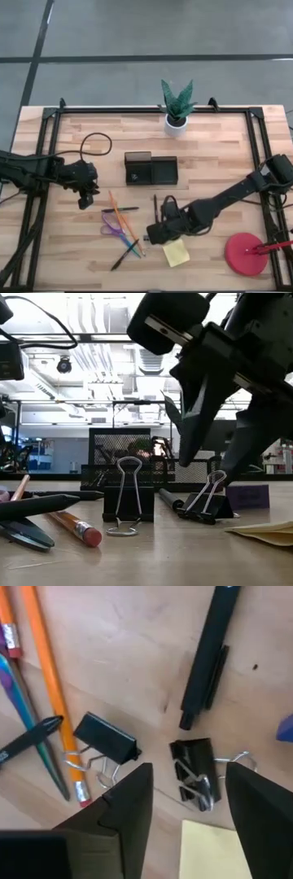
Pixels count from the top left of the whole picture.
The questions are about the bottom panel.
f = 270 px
For the jaws to reach the black pen near 207,652, they need to travel 0.2 in to the right, 1.9 in up and 0.8 in forward.
Distance from the claw tips to the small black binder clip near 193,773 is estimated at 0.6 in.
